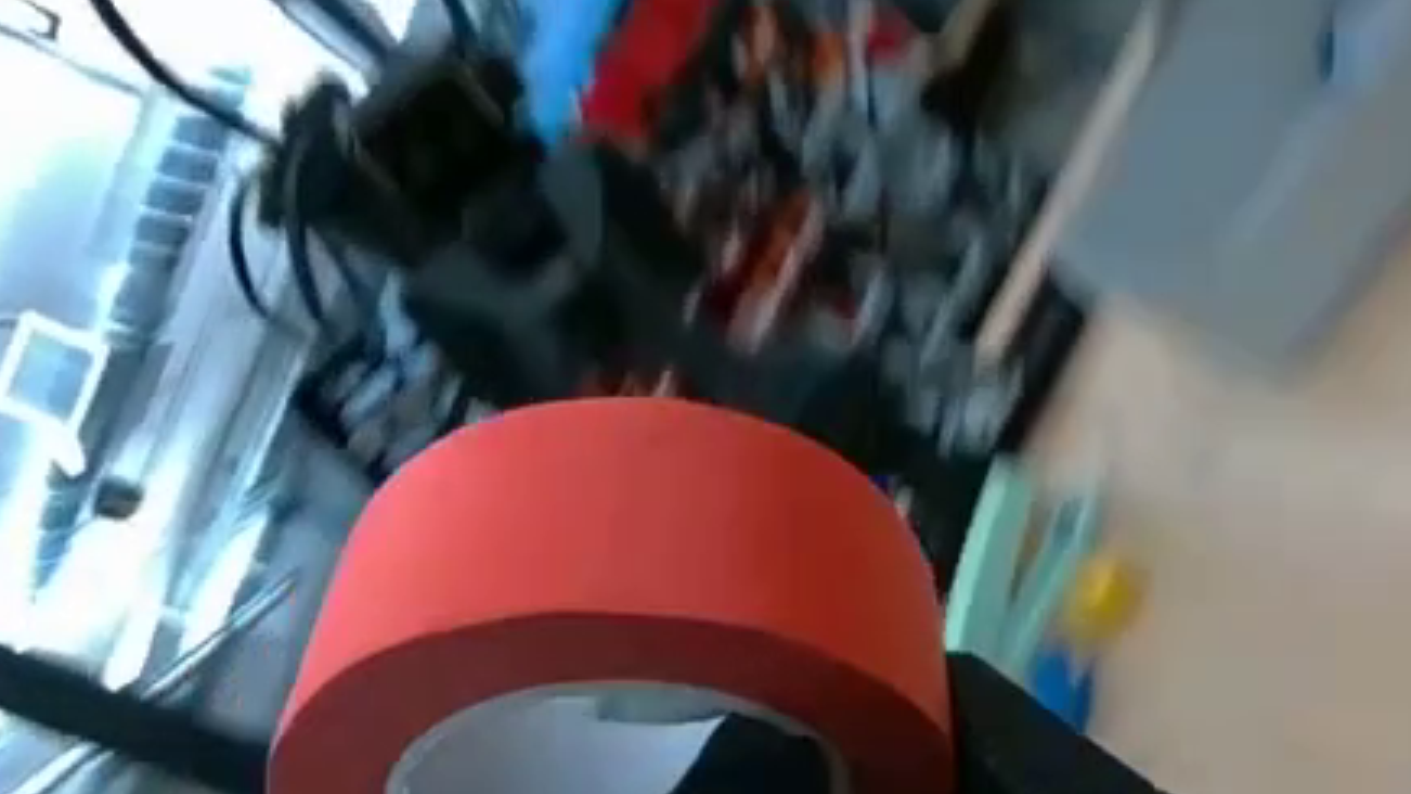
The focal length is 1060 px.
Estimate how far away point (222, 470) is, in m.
4.018
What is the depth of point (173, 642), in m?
4.012
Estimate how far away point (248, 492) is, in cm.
406.0
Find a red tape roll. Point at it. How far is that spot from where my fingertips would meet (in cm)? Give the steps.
Where the fingertips would meet: pixel (870, 703), depth ≈ 10.9 cm
Red tape roll: pixel (622, 548), depth ≈ 8.2 cm
Ahead = object depth − fingertip depth = 8.2 − 10.9 = -2.7 cm
Right of the fingertips ≈ -2.2 cm
Down from the fingertips ≈ -1.7 cm
Total distance = √(ahead² + right² + down²) = √((-2.7)² + (-2.2)² + (-1.7)²) = 3.9 cm
